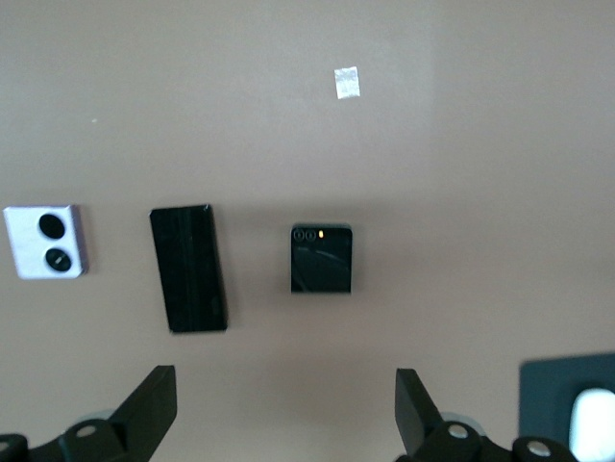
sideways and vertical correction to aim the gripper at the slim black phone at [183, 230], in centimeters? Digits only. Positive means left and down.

[13.7, -4.4]

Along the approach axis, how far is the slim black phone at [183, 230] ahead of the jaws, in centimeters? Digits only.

26.8

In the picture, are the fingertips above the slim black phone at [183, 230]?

no

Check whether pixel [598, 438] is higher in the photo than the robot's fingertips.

no

